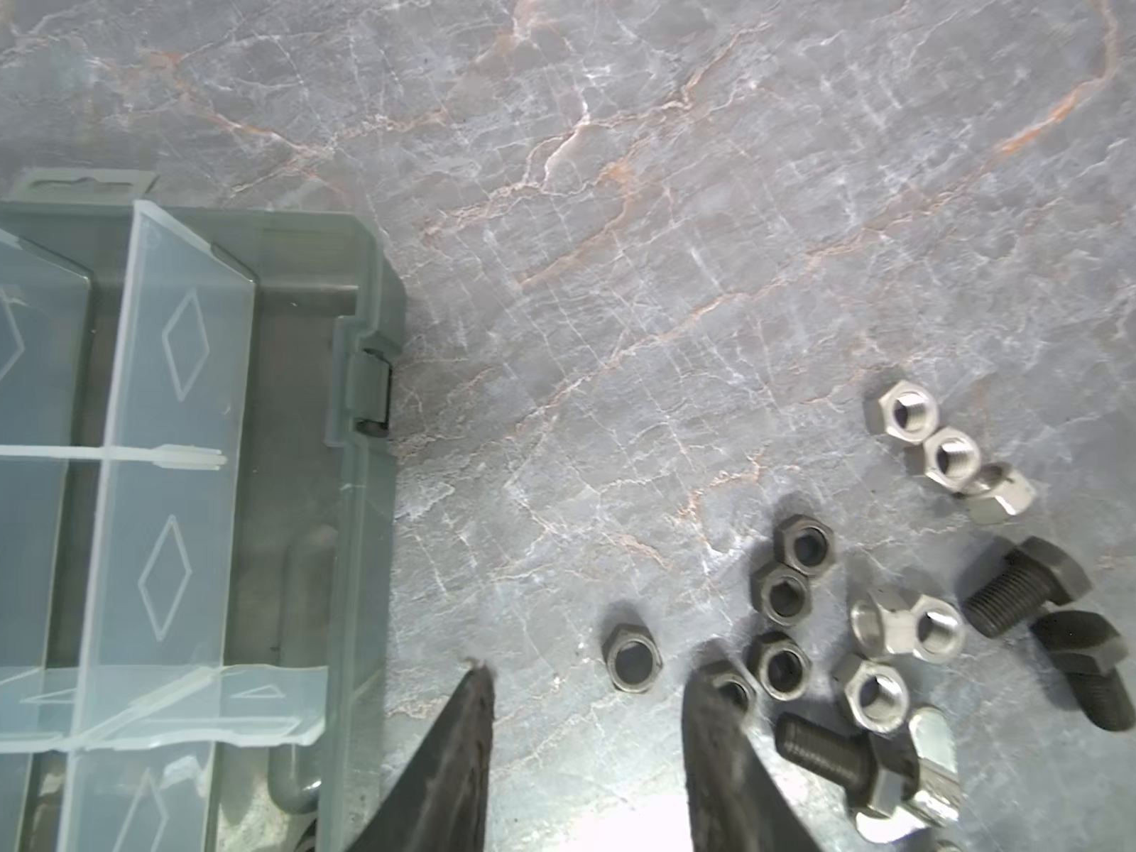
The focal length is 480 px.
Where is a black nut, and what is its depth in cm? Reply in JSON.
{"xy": [781, 593], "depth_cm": 19.1}
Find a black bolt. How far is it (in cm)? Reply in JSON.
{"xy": [1041, 575], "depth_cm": 18.4}
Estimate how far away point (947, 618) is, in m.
0.19
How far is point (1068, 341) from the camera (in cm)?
21.1
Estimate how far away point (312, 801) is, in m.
0.17
